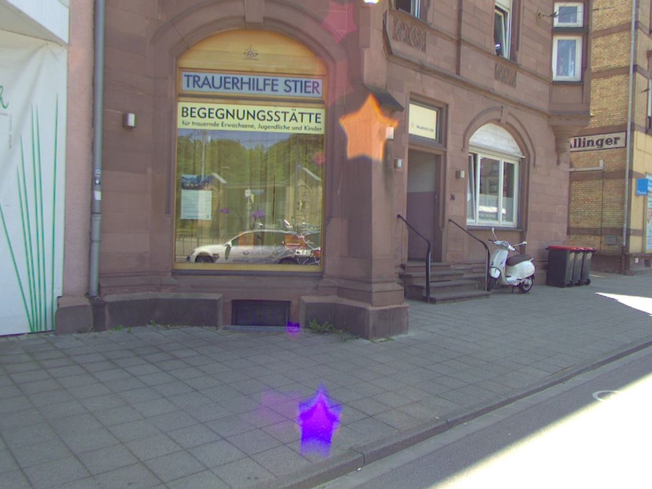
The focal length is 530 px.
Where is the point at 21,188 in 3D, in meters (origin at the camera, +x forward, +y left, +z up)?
(5.80, 3.45, 0.62)

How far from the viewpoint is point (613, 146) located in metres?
20.5

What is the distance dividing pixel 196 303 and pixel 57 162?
2359 millimetres

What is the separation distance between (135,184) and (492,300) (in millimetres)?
6994

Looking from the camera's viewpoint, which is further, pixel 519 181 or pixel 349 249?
pixel 519 181

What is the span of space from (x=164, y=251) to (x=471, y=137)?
8.09 meters

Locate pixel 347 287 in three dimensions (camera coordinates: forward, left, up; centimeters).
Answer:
(707, -28, -56)

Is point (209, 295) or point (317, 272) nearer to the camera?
point (209, 295)

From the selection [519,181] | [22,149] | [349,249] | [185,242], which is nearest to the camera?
[22,149]

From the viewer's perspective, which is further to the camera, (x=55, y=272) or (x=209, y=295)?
(x=209, y=295)

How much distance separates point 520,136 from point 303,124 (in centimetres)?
842

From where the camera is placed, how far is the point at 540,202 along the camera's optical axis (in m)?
14.5

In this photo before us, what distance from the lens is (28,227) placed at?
5857mm

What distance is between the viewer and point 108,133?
646 centimetres

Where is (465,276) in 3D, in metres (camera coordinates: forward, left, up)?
(11.49, -2.98, -0.66)

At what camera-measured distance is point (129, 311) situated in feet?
21.3

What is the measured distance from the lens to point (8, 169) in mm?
5702

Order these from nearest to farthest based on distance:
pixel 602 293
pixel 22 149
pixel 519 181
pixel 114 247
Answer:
pixel 22 149 → pixel 114 247 → pixel 602 293 → pixel 519 181

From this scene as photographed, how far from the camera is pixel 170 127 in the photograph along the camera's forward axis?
696cm

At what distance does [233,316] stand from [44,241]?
252 centimetres

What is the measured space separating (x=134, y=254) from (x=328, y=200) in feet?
8.80

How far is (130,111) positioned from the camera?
6.60m

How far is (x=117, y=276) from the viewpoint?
21.6 feet
